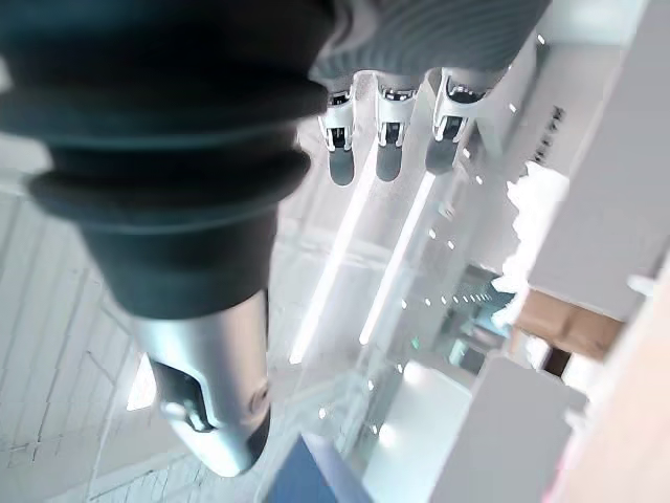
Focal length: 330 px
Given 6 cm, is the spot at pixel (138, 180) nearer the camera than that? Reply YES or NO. YES.
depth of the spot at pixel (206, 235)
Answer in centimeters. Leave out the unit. 5.5
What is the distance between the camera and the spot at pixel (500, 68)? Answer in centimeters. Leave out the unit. 8.7
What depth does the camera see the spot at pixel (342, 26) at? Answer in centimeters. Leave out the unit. 6.2
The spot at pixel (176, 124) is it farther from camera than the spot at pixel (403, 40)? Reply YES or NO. NO.
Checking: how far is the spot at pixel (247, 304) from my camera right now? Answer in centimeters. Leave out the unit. 6.8
